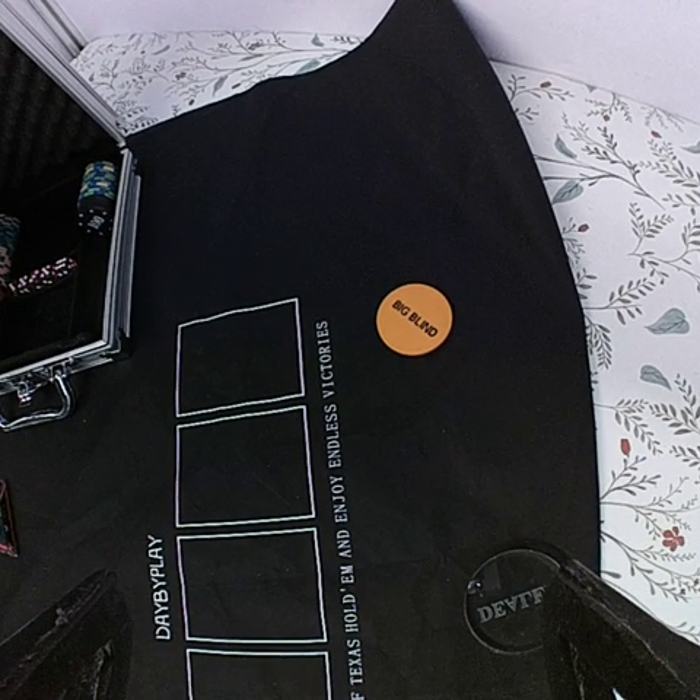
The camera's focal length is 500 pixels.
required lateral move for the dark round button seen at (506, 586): right
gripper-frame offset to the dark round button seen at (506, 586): right 9.6 cm; down 13.3 cm; forward 9.8 cm
